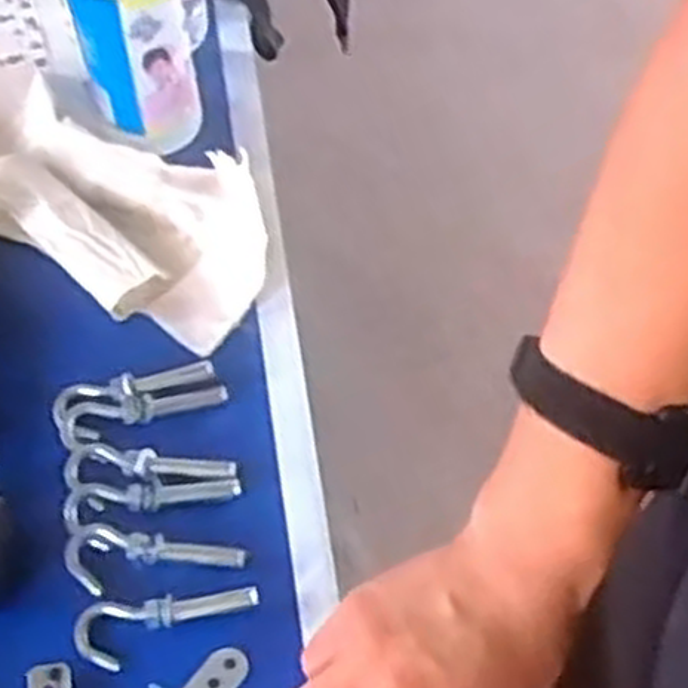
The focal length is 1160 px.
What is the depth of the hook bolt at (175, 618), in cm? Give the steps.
Endpoints: (90, 663), (253, 586)
Real span ≈ 8.6 cm
Span in the image = √((253 - 90)² + (663 - 586)²) = 180 px
Distance from the camera = focal length × real span / span in the image = 1160 × 8.6 / 180 = 55.4 cm
